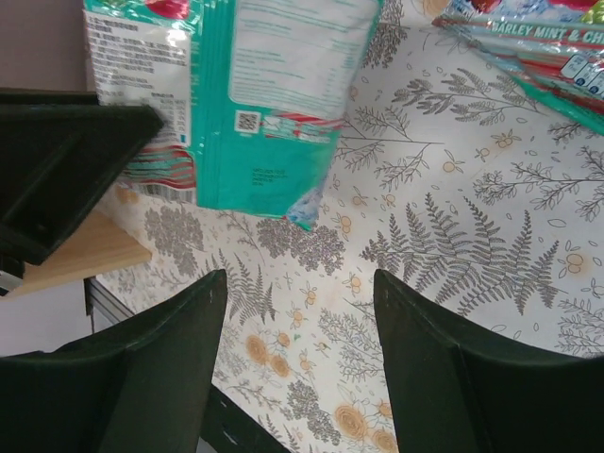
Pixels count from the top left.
Prompt: Sideways distance, fingertips to the teal bag at (246, 79)? (in inches)
Response: left by 1.0

Prompt: What's the forward offset of the teal bag at (246, 79) from the fingertips along the tool axis? (in inches)
Response: 3.2

